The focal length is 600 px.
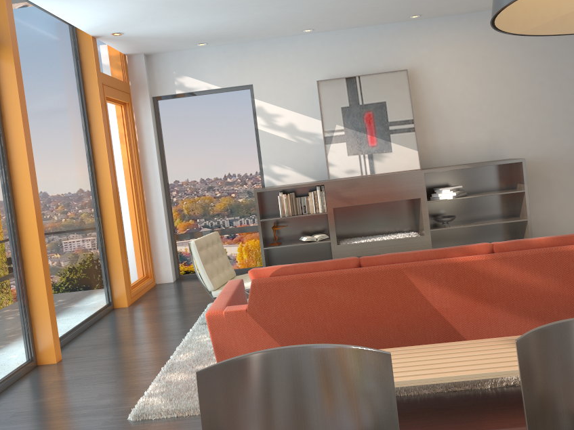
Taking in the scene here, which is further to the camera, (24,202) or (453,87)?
(453,87)

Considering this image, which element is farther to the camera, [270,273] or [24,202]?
[24,202]

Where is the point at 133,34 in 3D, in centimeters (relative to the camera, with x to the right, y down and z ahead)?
(-179, -210, 691)

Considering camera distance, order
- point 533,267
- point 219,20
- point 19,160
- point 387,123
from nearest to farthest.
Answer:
point 533,267 → point 19,160 → point 219,20 → point 387,123

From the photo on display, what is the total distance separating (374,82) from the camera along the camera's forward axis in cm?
793

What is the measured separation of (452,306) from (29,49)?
4500 mm

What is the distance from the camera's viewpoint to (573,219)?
8.14 meters

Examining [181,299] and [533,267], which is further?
[181,299]

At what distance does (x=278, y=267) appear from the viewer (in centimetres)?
354

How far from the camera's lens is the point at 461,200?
26.3ft

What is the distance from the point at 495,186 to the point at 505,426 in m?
5.39

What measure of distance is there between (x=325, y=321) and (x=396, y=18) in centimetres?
543

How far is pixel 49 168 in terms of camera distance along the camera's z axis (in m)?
5.76

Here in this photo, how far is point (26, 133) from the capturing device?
4.95 m

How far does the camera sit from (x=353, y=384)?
1.53m

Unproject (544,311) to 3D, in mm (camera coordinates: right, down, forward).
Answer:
(1473, 553, 3469)

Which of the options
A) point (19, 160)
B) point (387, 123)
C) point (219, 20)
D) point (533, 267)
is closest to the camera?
point (533, 267)

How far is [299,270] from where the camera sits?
3.52 m

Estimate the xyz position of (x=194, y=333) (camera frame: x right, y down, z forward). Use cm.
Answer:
(-83, 106, 539)

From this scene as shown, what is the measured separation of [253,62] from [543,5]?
24.4ft

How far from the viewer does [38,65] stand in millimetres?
5769

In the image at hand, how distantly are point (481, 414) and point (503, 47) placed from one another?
606cm

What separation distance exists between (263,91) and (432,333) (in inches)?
210
